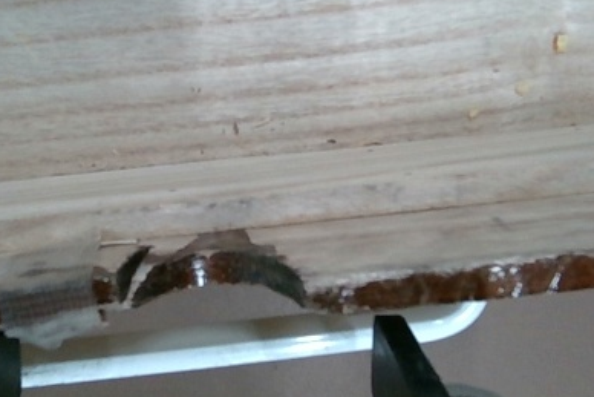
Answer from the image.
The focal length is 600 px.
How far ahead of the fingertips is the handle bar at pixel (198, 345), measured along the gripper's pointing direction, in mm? 22
